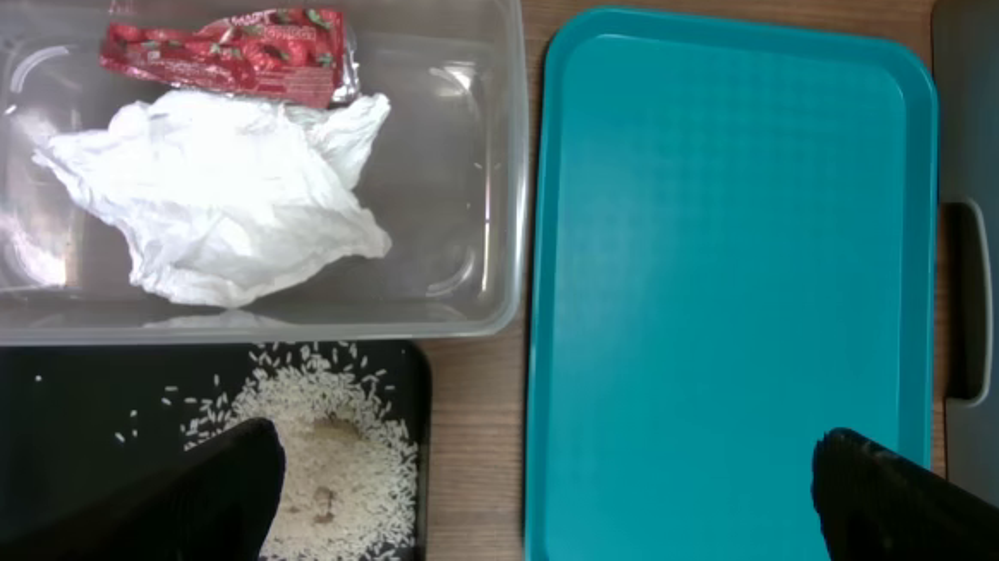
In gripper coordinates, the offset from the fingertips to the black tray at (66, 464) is 29 centimetres left, 19 centimetres down and 17 centimetres forward.
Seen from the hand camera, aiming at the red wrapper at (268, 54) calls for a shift up.
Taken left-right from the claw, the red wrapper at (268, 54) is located 17 centimetres left.
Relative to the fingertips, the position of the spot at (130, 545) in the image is lower.
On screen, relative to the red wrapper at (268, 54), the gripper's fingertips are lower.
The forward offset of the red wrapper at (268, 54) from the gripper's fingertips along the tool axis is 27 centimetres.
